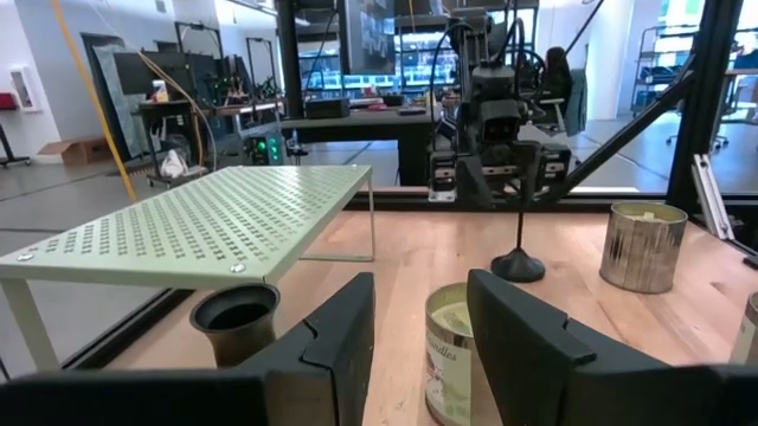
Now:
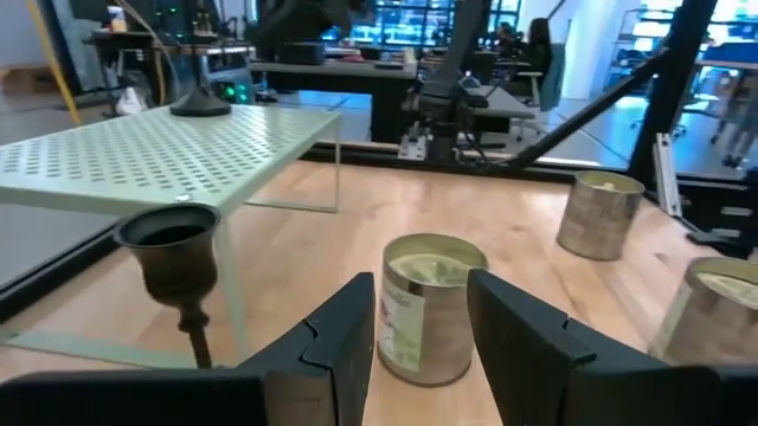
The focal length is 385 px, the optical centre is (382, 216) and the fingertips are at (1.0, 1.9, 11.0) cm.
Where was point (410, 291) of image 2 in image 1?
[455, 344]
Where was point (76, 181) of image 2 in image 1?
[142, 258]
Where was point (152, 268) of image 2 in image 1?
[225, 349]
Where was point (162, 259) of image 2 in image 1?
[232, 341]
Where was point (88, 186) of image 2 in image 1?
[153, 262]
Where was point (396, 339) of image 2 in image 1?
[444, 392]
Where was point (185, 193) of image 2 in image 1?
[238, 263]
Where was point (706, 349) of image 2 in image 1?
out of view
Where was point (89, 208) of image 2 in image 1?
[155, 283]
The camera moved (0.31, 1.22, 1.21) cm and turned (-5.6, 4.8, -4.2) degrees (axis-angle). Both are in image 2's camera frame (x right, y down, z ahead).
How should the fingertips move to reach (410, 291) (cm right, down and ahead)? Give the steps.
In image 1: (455, 344)
Lens distortion: small
Without the rotation = (455, 344) rotated by (5.6, -4.8, 4.2) degrees = (413, 306)
Parallax in y = 306 - 291 = 15 px
Pixels from centre = 306 - 216 = 90 px
Depth = (focal length * move down - pixels from centre * move ahead) / parallax = (385 * 1.22 - 90 * 1.21) / 15 = (469.7 - 108.9) / 15 = 360.8 / 15 = 24.1 cm
Right of the camera = (x - centre x) * depth / focal length = (410 - 382) * 24.1 / 385 = 1.8 cm
Down from the camera = (y - centre y) * depth / focal length = (291 - 216) * 24.1 / 385 = 4.7 cm
From the fingertips = (right, down, depth) - fingertips = (1.8, 4.7, 24.1) - (1.0, 1.9, 11.0) = (0.8, 2.8, 13.1) cm
Between the fingers? no
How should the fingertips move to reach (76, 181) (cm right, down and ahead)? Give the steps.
In image 1: (142, 258)
Lens distortion: small
Without the rotation = (142, 258) rotated by (5.6, -4.8, 4.2) degrees = (94, 202)
Parallax in y = 202 - 181 = 21 px
Pixels from centre = 202 - 216 = -14 px
Depth = (focal length * move down - pixels from centre * move ahead) / parallax = (385 * 1.22 - (-14) * 1.21) / 21 = (469.7 - (-16.94)) / 21 = 486.64 / 21 = 23.2 cm
Right of the camera ≈ -18.7 cm
Down from the camera ≈ -2.2 cm
From the fingertips = (right, down, depth) - fingertips = (-18.7, -2.2, 23.2) - (1.0, 1.9, 11.0) = (-19.7, -4.1, 12.2) cm
Between the fingers? no
